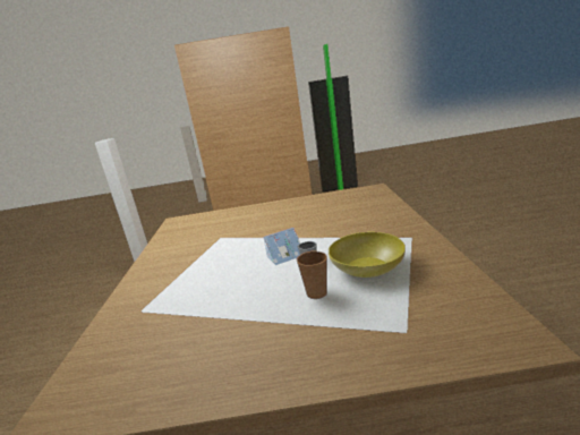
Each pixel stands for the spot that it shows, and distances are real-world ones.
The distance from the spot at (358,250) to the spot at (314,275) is 0.240 metres.
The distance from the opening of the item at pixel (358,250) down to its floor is 0.056 metres.
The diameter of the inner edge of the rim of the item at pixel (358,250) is 0.191 metres.
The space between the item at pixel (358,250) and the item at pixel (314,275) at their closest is 0.037 metres.
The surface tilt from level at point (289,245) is 44 deg.
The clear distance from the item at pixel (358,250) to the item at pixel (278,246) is 0.111 metres.
